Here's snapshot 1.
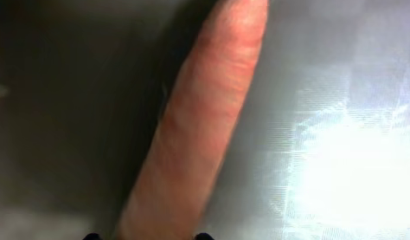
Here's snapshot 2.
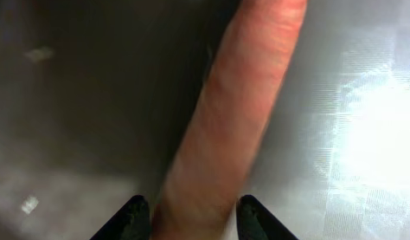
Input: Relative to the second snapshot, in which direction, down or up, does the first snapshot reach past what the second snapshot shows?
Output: Up
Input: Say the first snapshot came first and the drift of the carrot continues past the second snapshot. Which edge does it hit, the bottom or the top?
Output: The top
